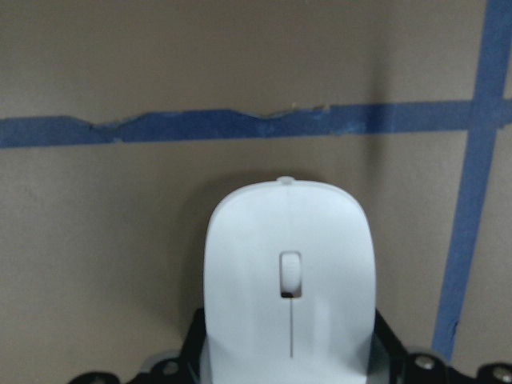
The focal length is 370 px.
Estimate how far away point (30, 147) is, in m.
0.126
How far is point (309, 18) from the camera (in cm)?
11.2
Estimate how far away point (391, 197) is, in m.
0.134
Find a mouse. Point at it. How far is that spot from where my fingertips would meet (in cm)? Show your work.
Where the fingertips would meet: pixel (284, 325), depth ~ 16.0 cm
Mouse: pixel (290, 258), depth ~ 12.1 cm
Forward = object depth - fingertip depth = 12.1 - 16.0 = -3.9 cm
Right of the fingertips ~ -0.1 cm
Down from the fingertips ~ -3.6 cm
Distance = sqrt(forward**2 + right**2 + down**2) = sqrt((-3.9)**2 + (-0.1)**2 + (-3.6)**2) = 5.3 cm
